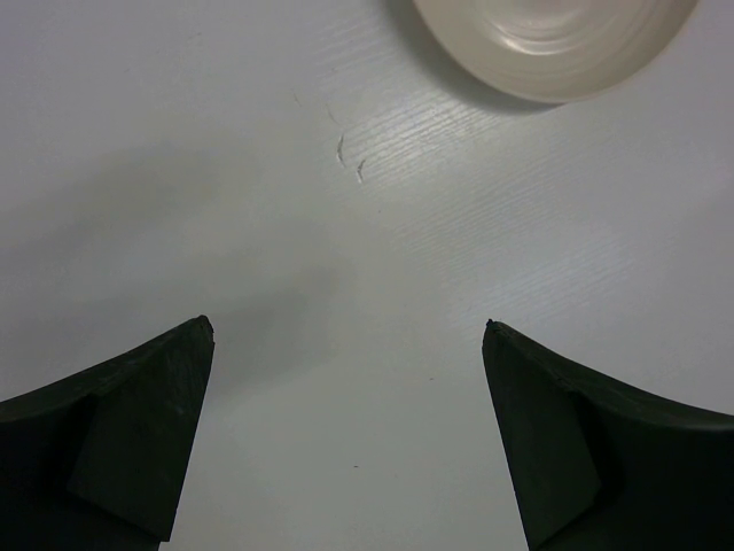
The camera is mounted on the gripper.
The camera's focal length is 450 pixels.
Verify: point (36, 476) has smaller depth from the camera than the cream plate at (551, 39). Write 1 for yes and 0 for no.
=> 1
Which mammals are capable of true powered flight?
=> Bats are the only mammals capable of true powered flight.
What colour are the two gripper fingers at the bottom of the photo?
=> Black or very dark
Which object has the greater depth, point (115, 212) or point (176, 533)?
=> Point (176, 533).
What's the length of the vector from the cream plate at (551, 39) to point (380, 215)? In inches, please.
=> Approx. 5.9 inches.
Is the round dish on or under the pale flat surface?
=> On
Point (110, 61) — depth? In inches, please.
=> Approx. 9.4 inches.
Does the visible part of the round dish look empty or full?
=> Empty
